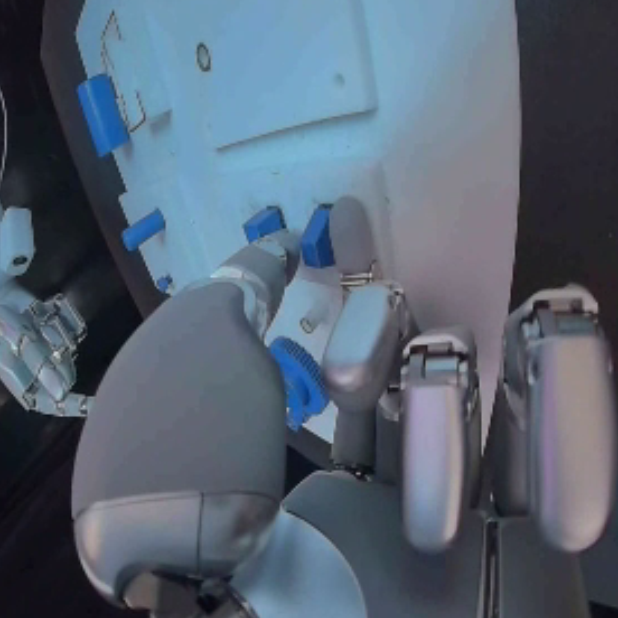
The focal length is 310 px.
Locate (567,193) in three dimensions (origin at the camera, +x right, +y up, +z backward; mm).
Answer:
(85, 31, -76)

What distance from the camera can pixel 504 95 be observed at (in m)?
0.074

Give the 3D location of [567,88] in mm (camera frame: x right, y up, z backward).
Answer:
(76, 53, -61)

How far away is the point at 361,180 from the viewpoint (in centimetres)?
11.6

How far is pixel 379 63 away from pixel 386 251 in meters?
0.062

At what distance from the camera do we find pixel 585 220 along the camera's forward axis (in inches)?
2.98

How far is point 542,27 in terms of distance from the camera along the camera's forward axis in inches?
2.25

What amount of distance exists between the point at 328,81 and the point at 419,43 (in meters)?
0.036

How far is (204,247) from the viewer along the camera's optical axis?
24.0 cm

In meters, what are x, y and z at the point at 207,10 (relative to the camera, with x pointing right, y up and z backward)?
(-0.052, 0.117, -0.119)

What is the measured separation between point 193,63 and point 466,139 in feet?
0.473

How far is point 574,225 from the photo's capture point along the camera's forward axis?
79mm

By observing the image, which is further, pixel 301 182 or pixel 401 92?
pixel 301 182

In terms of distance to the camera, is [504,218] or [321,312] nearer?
[504,218]

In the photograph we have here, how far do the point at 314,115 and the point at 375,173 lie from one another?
0.031m

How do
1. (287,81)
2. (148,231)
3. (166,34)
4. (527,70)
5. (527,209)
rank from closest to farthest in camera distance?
1. (527,70)
2. (527,209)
3. (287,81)
4. (166,34)
5. (148,231)

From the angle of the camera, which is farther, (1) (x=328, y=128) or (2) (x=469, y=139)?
(1) (x=328, y=128)

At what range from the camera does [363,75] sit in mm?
97

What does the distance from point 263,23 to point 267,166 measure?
0.189 ft

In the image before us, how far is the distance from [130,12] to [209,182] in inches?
4.37

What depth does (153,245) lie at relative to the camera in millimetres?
307

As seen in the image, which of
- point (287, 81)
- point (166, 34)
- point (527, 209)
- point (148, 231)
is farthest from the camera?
point (148, 231)

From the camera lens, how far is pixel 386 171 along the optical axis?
4.50 inches
